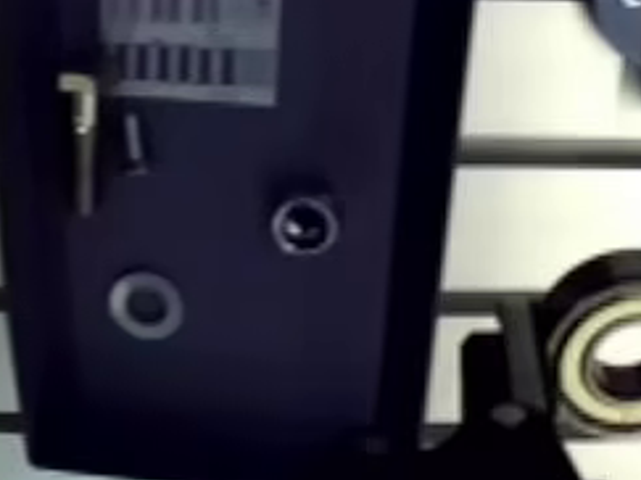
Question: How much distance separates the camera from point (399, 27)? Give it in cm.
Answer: 26.7

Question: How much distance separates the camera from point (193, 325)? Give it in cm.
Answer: 31.4

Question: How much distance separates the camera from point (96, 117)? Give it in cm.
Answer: 27.5

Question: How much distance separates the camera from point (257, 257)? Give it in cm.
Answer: 30.1

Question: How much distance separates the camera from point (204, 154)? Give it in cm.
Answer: 28.7

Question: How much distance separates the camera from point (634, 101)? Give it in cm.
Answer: 27.7

